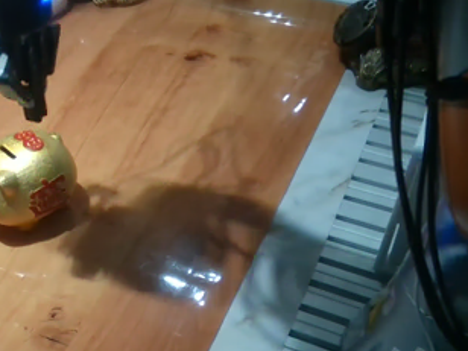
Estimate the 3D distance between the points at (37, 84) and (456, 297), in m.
0.51
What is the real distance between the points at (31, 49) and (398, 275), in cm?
45.5
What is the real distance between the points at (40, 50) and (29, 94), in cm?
5.1
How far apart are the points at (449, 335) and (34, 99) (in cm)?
50.9
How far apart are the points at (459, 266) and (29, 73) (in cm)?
48.9
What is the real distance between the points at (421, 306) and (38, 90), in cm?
49.1
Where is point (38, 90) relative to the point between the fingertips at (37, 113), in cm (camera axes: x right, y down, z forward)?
0.3, -2.5, -1.0
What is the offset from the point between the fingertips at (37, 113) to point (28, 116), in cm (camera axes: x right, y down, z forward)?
-0.7, 0.9, -2.7
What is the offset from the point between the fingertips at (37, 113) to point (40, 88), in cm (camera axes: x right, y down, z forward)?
0.5, -2.7, -1.3
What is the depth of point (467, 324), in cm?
65.5
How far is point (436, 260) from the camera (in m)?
0.68
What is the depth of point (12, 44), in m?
0.74
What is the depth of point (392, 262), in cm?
72.9
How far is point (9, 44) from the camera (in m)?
0.74
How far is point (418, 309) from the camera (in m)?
0.68
